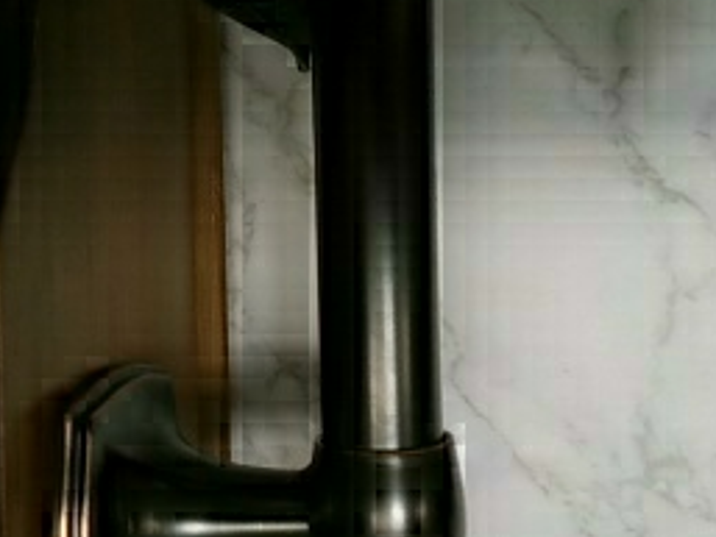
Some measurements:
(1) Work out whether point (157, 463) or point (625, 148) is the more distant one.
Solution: Point (625, 148) is farther.
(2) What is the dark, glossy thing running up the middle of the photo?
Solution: a bar handle
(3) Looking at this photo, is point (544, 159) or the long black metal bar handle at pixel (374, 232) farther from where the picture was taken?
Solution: Farther: point (544, 159)
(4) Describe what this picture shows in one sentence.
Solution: A close-up of a dark, shiny bar handle fixed to a brown panel, with a pale, grey-veined, marble-look surface behind it.
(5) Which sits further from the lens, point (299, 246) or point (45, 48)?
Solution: Point (299, 246) is more distant.
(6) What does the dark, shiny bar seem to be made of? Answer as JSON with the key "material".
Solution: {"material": "metal"}
